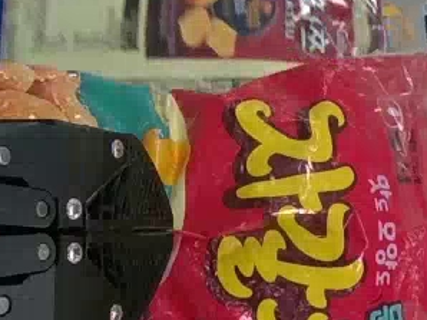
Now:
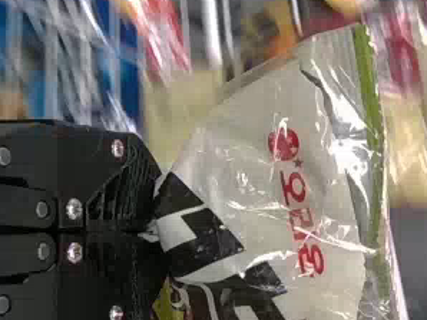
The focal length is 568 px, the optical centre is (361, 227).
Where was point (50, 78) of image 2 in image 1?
out of view
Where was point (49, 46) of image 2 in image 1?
out of view
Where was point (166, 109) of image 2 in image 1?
[41, 22]
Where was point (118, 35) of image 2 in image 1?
out of view
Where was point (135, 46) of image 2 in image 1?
out of view
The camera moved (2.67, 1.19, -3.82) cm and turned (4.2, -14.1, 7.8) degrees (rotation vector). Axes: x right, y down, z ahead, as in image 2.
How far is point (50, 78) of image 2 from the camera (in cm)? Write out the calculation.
Same point in image 1: out of view, so can't triangulate
Depth ≈ 43.7 cm
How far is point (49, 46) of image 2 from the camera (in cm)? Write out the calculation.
Same point in image 1: out of view, so can't triangulate
Depth ≈ 44.2 cm
